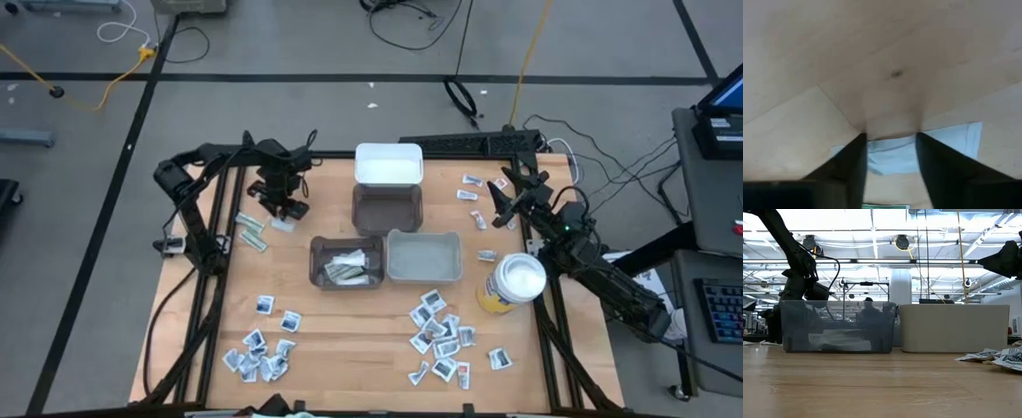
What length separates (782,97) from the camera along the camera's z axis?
0.285ft

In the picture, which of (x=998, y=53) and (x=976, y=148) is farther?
(x=976, y=148)

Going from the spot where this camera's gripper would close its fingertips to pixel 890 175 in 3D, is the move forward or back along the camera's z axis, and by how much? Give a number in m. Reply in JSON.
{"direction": "forward", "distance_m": 0.022}

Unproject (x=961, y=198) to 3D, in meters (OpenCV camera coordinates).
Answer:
(0.026, 0.030, 0.061)

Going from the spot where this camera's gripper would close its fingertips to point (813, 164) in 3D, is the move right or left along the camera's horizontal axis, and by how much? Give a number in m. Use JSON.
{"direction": "left", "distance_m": 0.049}

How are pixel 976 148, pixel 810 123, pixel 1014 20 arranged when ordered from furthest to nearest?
1. pixel 976 148
2. pixel 810 123
3. pixel 1014 20

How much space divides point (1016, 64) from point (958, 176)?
0.06 metres

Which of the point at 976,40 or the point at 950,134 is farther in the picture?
the point at 950,134

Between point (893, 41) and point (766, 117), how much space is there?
0.07 meters

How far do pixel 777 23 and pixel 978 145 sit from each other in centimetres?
12.3

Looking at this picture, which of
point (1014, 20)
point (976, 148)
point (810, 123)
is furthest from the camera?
point (976, 148)

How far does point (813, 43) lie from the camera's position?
73 mm

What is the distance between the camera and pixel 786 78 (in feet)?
0.27

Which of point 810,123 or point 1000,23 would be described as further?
point 810,123

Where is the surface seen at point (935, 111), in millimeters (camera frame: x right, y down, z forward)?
(27, 3, 98)

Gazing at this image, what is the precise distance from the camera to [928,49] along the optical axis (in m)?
0.08

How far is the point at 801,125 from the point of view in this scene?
0.10 meters

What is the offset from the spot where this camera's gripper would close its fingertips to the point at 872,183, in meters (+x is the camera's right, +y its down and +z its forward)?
(-0.012, 0.038, 0.027)

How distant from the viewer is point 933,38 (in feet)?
0.25

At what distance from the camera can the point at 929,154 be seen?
86mm

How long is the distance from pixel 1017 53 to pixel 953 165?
0.06m

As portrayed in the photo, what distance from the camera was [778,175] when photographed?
0.12 m

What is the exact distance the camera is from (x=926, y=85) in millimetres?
89

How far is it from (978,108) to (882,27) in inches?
2.57

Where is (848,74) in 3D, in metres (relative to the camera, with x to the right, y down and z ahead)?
(-0.015, -0.013, 0.083)

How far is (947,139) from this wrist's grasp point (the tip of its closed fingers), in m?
0.03

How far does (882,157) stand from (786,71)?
0.07 m
